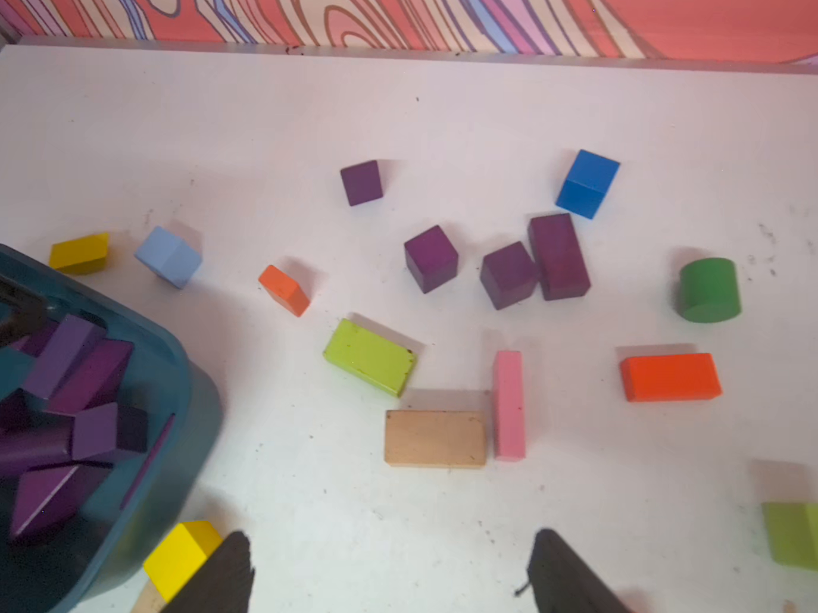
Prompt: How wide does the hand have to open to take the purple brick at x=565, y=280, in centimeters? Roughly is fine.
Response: 3cm

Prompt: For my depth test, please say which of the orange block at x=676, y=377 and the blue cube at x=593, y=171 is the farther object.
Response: The blue cube

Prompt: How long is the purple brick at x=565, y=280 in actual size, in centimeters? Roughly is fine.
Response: 6cm

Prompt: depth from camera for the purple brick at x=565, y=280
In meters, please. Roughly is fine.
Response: 0.28m

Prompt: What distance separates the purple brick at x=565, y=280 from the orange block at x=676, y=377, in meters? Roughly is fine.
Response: 0.09m

